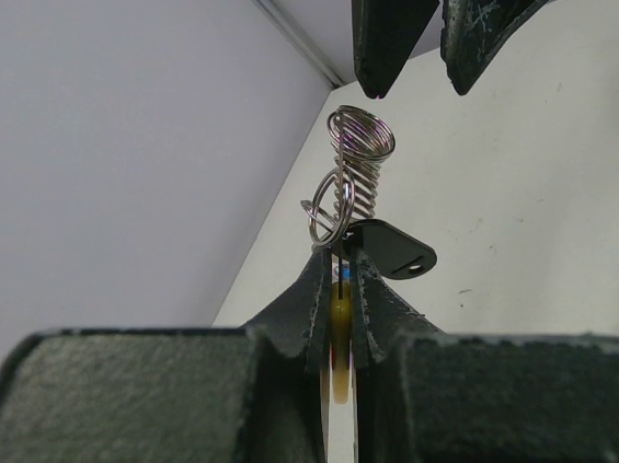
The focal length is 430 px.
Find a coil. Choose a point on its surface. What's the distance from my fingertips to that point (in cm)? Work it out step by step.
Where the fingertips would meet: at (346, 256), depth ≈ 14.9 cm
Coil: at (363, 142), depth ≈ 14.9 cm
Forward = object depth − fingertip depth = 14.9 − 14.9 = 0.0 cm
Right of the fingertips ≈ 0.6 cm
Down from the fingertips ≈ -3.9 cm
Straight-line distance = √(forward² + right² + down²) = √(0.0² + 0.6² + (-3.9)²) = 3.9 cm
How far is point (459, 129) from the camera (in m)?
0.619
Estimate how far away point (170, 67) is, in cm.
76.1
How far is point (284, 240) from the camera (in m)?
0.756
